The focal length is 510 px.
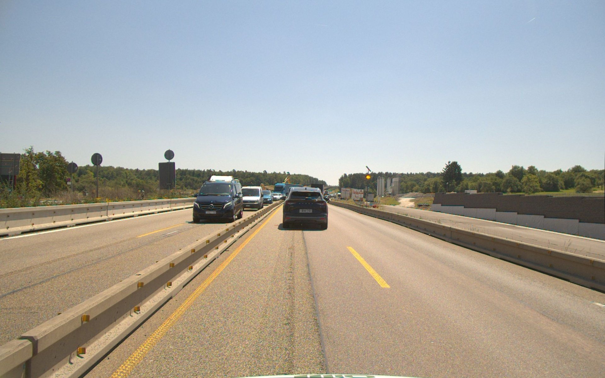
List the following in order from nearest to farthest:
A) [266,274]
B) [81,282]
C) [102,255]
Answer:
[81,282], [266,274], [102,255]

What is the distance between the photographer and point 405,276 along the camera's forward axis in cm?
949

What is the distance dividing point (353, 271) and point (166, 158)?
32.2 meters

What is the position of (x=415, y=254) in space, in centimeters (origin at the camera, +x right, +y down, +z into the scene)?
(268, 164, 1267)

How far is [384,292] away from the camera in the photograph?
7.74 m

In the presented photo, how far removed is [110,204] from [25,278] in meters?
15.9

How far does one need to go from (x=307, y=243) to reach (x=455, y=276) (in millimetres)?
5690

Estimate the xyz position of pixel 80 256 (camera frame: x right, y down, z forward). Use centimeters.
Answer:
(-508, 152, 1141)

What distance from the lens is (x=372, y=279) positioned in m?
8.78

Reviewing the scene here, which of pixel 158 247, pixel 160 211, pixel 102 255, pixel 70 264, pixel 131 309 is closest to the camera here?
pixel 131 309

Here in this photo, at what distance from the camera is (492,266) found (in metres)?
11.4

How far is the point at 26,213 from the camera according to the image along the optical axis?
16.6 meters

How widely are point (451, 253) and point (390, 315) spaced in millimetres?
7925

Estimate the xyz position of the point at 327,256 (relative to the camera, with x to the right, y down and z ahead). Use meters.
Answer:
(0.46, 1.55, 11.65)

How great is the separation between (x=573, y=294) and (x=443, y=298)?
2.48 meters

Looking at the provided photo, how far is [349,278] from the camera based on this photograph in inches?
346

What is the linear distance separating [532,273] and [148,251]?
28.5ft

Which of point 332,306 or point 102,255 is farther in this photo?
point 102,255

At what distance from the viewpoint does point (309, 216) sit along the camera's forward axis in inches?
751

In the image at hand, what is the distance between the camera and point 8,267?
391 inches

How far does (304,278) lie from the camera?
8.73 meters

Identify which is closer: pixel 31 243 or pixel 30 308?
pixel 30 308

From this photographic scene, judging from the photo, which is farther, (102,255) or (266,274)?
(102,255)
